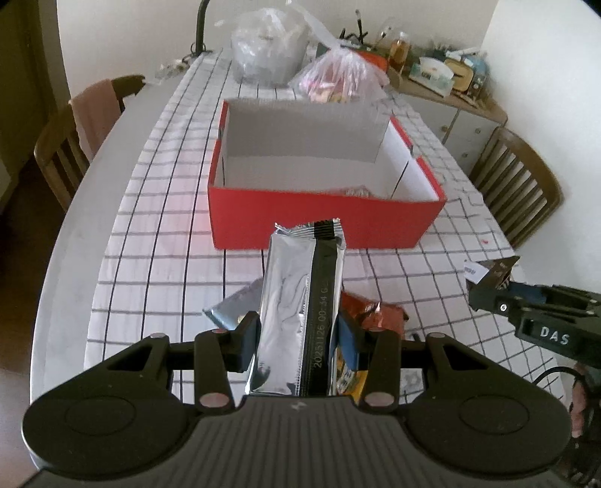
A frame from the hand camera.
(1) Where along the depth axis is pixel (368, 353), counting from the camera in inches? Digits only.
Solution: 3.7
(2) Does the gap between the lens and the red box at (325, 204) exceed 20 in? True or false?
Solution: false
(3) Let me know the depth of pixel (302, 146). In inches, please. Digits only.
Solution: 18.1
(4) Pixel (217, 457) from the foil wrapper at (296, 308), distance in inches? Digits only.
Solution: 3.6
